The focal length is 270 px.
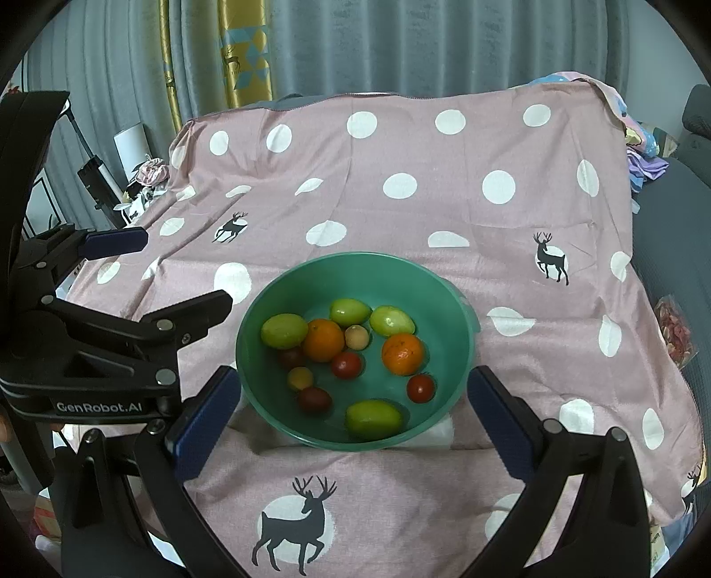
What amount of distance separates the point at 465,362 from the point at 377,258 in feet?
0.48

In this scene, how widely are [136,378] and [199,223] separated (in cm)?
55.2

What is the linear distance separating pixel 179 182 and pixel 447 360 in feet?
2.64

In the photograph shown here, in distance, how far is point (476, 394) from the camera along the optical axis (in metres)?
0.10

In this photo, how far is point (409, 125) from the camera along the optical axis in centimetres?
51.6

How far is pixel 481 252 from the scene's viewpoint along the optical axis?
15.47 inches

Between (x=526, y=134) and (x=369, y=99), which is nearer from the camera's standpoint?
(x=526, y=134)

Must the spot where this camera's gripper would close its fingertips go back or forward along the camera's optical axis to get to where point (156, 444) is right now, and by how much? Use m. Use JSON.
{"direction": "back", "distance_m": 0.077}

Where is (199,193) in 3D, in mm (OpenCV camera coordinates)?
(-411, -252, 590)

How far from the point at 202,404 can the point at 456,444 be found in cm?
23.2

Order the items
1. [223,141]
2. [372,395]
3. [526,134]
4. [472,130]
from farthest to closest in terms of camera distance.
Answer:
[223,141] > [472,130] > [526,134] > [372,395]

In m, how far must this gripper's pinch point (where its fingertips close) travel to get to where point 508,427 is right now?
0.08

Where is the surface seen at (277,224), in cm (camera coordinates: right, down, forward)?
(-14.9, -12.2, 48.2)

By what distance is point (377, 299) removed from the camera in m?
0.32

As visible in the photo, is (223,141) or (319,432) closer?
(319,432)

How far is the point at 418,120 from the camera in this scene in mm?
509

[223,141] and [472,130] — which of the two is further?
[223,141]

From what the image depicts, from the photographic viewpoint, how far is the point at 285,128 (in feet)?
1.83

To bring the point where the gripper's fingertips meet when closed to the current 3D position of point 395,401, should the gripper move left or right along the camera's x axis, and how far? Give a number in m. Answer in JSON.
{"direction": "right", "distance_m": 0.036}

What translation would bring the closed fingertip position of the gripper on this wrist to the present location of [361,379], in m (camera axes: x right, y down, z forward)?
(0.003, 0.054, 0.139)

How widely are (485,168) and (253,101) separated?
0.94 m

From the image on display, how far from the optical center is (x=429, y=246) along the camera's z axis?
0.41 metres

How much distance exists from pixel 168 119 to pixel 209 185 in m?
0.82

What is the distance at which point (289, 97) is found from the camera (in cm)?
63.5

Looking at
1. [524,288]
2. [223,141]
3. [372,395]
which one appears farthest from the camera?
[223,141]

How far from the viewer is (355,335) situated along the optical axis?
11.21 inches

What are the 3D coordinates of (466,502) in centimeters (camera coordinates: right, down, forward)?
(9.6, 18.6, 17.1)
